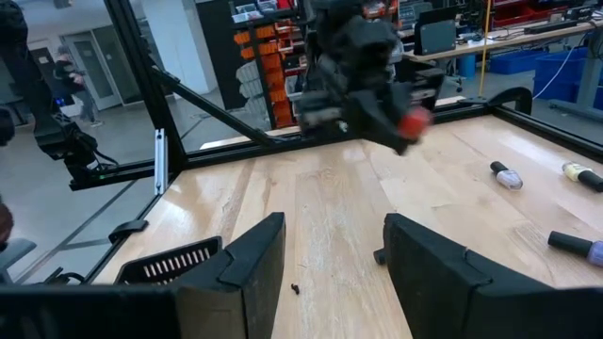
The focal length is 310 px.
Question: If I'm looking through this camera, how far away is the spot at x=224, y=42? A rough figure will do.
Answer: 349 cm

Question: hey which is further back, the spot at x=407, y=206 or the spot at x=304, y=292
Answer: The spot at x=407, y=206

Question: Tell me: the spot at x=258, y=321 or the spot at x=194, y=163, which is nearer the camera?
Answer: The spot at x=258, y=321

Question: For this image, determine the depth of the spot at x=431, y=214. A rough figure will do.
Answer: 40 cm

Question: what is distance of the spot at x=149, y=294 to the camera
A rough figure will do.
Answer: 3 cm

